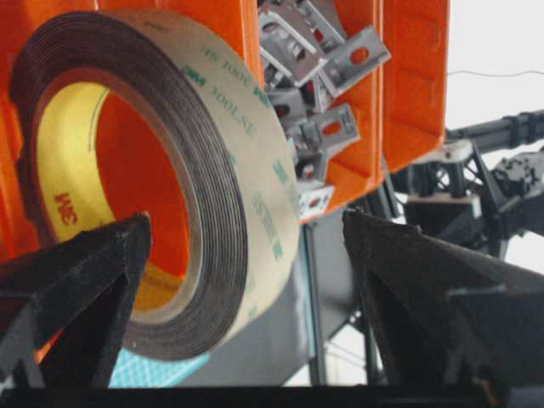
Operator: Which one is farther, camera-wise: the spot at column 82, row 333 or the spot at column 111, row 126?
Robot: The spot at column 111, row 126
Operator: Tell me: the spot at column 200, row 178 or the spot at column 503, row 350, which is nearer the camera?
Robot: The spot at column 503, row 350
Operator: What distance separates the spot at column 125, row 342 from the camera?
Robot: 19.6 cm
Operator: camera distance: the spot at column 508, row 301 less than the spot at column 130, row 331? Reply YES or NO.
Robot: YES
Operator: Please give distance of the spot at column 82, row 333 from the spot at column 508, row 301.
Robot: 9.5 cm
